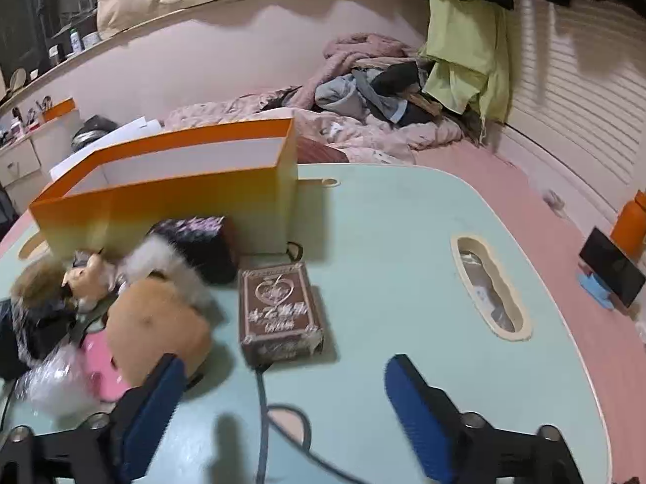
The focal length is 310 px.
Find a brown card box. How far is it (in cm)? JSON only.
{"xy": [279, 312], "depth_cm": 14.5}
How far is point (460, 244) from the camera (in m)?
0.204
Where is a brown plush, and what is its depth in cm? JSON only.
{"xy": [156, 332], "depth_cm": 12.5}
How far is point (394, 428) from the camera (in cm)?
11.6
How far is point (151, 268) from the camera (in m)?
0.143
